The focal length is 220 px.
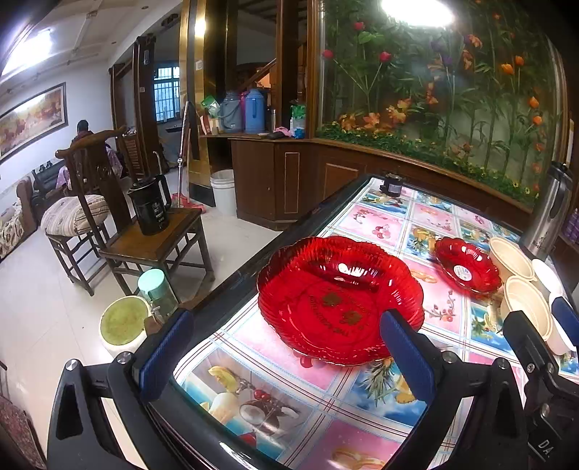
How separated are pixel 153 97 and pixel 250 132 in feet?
8.262

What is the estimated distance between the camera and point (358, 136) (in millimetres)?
1249

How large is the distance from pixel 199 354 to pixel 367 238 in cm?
34.4

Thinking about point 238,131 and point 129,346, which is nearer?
point 129,346

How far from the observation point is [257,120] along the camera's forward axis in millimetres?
1452

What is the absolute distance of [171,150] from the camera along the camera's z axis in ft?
10.682

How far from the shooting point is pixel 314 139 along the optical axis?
54.27 inches

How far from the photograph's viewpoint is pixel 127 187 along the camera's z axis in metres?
2.744

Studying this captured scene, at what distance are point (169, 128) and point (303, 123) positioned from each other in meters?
3.471

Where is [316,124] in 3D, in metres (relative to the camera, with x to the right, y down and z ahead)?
(0.204, -0.825, 1.350)

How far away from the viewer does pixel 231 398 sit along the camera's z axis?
17.3 centimetres

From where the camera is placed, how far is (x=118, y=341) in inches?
21.52

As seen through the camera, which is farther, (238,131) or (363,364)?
(238,131)

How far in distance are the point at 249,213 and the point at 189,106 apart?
3.982 ft

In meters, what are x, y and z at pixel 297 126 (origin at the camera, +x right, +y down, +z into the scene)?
(0.071, -0.802, 1.357)

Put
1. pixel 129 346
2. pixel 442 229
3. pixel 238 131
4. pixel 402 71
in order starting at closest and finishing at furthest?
1. pixel 442 229
2. pixel 129 346
3. pixel 402 71
4. pixel 238 131

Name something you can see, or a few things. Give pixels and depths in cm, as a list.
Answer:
- black kettle (149, 204): 82.0 cm
- smaller red plate (467, 265): 33.4 cm
- large red scalloped plate (337, 299): 28.8 cm
- wooden chair (156, 239): 84.3 cm

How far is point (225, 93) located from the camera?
1.677 metres
